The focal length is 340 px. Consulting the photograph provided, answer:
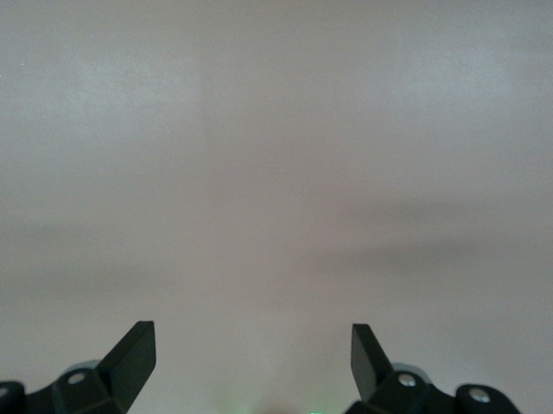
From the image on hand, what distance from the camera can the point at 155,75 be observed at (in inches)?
19.55

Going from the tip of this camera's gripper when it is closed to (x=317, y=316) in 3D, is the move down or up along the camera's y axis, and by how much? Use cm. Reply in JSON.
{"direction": "down", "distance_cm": 13.2}

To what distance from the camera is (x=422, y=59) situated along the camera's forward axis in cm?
50.2

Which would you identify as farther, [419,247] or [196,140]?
[419,247]

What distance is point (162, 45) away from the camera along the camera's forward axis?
0.488 metres

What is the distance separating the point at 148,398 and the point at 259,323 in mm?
260

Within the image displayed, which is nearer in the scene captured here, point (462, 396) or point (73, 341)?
point (462, 396)

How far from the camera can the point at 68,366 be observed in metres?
0.596

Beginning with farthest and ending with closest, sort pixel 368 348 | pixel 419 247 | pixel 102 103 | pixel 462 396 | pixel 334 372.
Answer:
pixel 334 372 > pixel 419 247 > pixel 102 103 > pixel 368 348 > pixel 462 396

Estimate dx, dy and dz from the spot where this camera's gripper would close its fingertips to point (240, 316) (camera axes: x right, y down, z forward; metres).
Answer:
(-0.056, 0.129, 0.421)

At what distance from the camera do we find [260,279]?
57.1cm

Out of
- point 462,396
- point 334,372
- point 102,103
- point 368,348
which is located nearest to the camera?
point 462,396

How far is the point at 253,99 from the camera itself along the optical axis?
1.665 ft

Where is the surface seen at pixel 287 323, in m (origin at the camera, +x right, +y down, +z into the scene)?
(0.015, 0.205, 0.591)

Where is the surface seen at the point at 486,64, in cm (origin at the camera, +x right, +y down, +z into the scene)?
(31.8, -22.1, 50.6)

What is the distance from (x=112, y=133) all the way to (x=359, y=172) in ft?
1.282

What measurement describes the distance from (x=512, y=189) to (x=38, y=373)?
2.904ft

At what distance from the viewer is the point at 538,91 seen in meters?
0.517

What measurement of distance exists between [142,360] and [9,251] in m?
0.566

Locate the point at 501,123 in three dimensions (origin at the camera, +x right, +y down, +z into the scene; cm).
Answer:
(35.4, -13.5, 52.5)

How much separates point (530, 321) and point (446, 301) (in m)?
0.164

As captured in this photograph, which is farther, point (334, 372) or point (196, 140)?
point (334, 372)

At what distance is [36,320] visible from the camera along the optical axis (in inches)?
22.65

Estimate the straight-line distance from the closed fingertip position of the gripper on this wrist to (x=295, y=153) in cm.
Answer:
39.2

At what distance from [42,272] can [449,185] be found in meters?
0.693

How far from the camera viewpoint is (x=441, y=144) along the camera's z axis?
53.0 centimetres

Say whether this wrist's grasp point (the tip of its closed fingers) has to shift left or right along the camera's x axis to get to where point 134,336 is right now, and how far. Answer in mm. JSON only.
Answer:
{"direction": "left", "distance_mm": 46}
